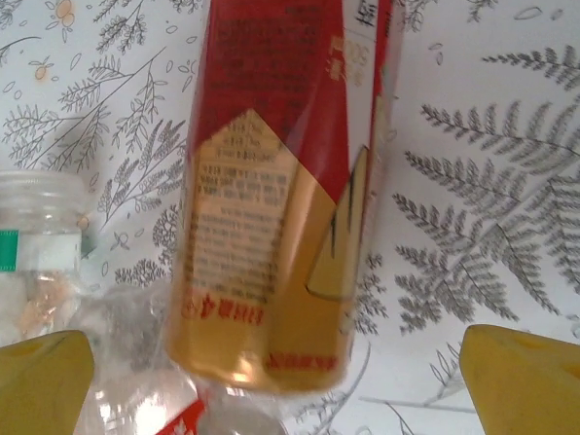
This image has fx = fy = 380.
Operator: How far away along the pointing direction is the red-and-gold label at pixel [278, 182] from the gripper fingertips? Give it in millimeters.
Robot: Still 27 millimeters.
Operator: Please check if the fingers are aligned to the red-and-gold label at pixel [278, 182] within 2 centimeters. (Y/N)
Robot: N
